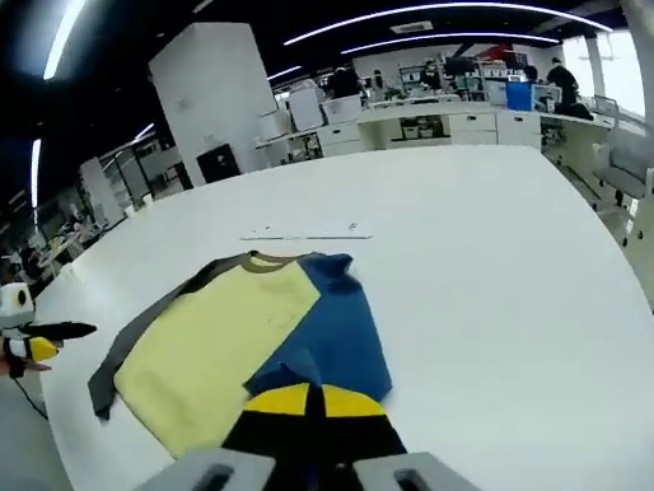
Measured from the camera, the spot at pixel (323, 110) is 219cm away.
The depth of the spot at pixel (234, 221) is 68cm.
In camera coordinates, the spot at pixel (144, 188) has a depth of 468cm.
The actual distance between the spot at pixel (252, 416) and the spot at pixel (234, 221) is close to 66cm.
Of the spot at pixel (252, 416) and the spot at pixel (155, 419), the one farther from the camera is the spot at pixel (155, 419).
